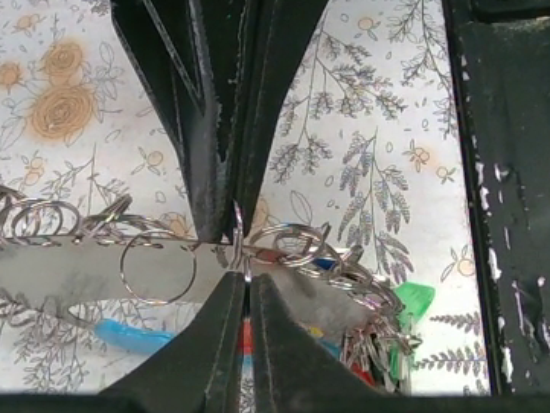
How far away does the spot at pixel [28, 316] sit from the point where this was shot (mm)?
307

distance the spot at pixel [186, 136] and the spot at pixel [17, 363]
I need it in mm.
197

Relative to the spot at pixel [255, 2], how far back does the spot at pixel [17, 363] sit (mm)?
162

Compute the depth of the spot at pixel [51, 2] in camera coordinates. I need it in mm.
408

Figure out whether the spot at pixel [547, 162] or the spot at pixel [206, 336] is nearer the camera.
spot at pixel [206, 336]

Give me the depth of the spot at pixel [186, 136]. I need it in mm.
165

